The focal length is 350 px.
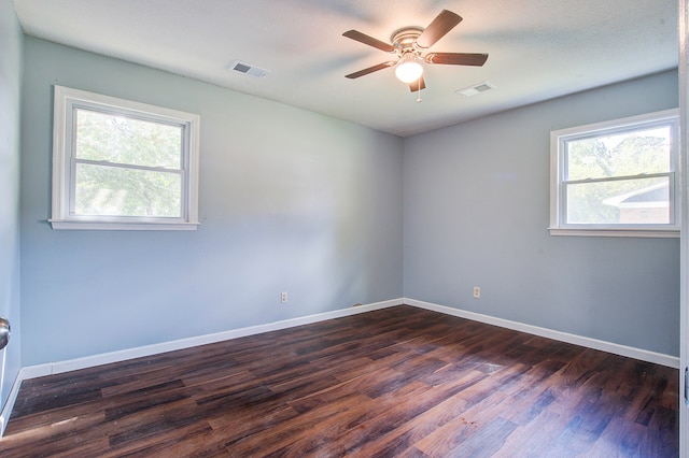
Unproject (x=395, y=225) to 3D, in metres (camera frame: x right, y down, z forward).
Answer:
(0.78, -0.06, 5.35)

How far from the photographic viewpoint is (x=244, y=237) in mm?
3787

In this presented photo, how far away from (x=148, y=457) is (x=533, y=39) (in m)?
3.67

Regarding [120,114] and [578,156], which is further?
[578,156]

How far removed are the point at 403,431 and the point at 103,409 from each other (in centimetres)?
192

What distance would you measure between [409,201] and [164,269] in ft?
11.5

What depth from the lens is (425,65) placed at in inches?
121

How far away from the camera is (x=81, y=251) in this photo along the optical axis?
2.88 metres

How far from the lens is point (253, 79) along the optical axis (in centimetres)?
339

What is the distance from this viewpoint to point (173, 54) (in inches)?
115

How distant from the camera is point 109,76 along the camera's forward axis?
9.84 ft

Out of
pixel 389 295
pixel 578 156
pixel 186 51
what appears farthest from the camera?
pixel 389 295

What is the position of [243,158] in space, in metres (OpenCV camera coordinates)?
(-1.08, -0.76, 3.78)

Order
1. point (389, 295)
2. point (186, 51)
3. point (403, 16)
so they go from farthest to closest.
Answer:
point (389, 295) → point (186, 51) → point (403, 16)

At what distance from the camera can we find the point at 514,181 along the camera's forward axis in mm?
4156

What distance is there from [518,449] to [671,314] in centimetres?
227

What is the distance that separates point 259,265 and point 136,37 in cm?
232

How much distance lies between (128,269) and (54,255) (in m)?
0.52

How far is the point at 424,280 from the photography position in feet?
16.8

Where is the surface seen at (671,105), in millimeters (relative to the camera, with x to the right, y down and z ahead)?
(2866, -1081, 3086)

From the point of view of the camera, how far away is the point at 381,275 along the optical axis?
5148 mm

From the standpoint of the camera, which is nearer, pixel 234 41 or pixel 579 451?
pixel 579 451
